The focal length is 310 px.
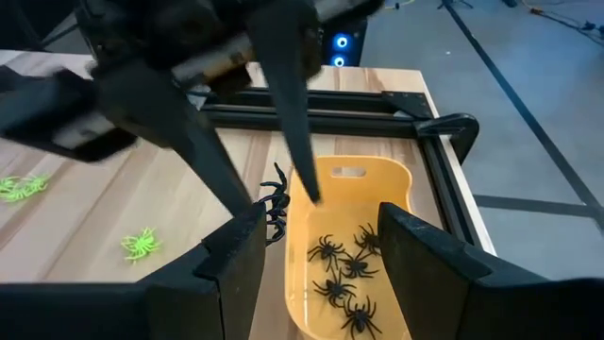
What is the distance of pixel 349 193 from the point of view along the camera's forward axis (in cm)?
29.6

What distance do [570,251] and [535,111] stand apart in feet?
3.475

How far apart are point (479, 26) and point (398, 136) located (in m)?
3.254

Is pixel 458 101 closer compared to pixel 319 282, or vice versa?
pixel 319 282

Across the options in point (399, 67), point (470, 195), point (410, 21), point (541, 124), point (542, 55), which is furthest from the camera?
point (410, 21)

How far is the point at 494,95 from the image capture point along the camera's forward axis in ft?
6.719

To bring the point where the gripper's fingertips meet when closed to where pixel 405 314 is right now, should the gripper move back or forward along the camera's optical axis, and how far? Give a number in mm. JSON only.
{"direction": "back", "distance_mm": 22}

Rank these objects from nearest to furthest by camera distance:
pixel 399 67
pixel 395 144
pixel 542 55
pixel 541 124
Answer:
pixel 395 144 → pixel 541 124 → pixel 399 67 → pixel 542 55

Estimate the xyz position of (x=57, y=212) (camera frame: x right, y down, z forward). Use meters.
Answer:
(-0.242, 0.044, 0.303)

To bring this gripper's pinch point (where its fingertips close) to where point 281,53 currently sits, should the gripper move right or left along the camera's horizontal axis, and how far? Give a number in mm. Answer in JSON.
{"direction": "left", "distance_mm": 18}

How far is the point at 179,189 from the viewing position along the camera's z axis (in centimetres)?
32.7

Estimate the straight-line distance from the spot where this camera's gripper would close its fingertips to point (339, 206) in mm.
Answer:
194

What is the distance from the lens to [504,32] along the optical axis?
9.219 ft

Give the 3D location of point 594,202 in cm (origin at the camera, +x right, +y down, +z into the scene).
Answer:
(134.4, 16.1, 139.2)

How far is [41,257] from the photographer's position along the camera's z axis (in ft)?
0.878

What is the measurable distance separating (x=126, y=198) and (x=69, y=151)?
0.185 m

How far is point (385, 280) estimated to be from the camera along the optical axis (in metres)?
0.251

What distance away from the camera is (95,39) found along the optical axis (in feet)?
0.399

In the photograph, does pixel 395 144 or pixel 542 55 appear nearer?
pixel 395 144

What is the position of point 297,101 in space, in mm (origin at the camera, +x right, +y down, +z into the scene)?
(-1, -26, 122)

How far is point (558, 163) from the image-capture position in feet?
5.171

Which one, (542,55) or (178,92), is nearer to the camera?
(178,92)

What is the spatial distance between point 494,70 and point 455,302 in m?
2.755

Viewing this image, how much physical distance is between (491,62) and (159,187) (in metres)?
2.761

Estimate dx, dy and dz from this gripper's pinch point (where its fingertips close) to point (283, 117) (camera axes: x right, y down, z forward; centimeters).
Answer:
(-1.7, -3.8, 1.3)

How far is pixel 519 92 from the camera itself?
2078 millimetres

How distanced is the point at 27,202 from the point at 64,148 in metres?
0.238
